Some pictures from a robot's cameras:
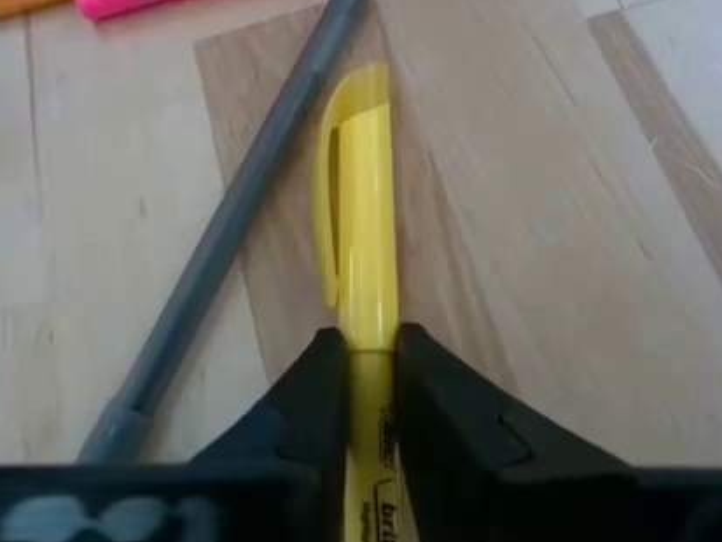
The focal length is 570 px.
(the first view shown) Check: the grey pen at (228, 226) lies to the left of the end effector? yes
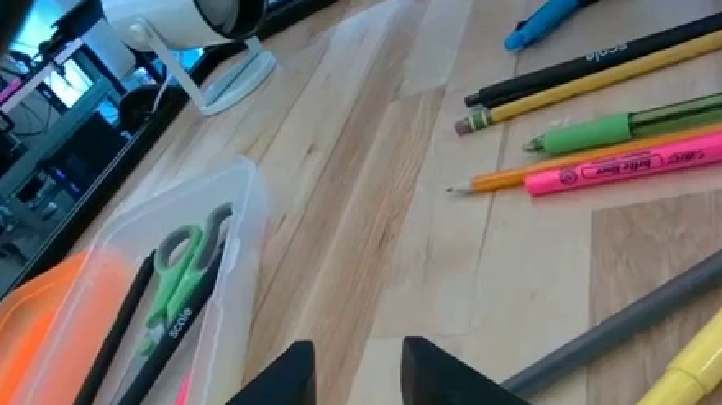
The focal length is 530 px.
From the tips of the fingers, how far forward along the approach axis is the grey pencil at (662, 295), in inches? Around 2.2 in to go.
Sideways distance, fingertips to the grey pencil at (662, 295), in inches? Close to 3.9 in to the right.
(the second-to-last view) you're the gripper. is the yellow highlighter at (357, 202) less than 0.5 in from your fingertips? no
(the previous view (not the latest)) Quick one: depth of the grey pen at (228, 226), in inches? It's roughly 4.2 in from the lens.
